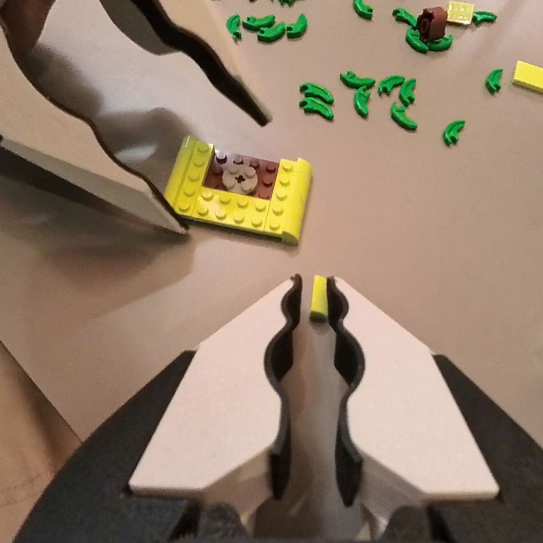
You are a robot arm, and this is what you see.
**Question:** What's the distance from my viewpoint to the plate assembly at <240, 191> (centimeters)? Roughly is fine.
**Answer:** Approx. 18 centimetres

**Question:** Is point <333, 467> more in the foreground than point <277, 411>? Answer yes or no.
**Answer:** No

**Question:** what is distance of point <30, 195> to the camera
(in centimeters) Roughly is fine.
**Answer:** Approx. 19 centimetres

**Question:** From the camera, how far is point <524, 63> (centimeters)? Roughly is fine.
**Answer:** Approx. 22 centimetres

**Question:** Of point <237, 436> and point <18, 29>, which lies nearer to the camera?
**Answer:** Point <237, 436>

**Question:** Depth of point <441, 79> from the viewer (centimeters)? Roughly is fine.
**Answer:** Approx. 22 centimetres

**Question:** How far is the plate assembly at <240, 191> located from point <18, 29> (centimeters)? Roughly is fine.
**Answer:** Approx. 11 centimetres

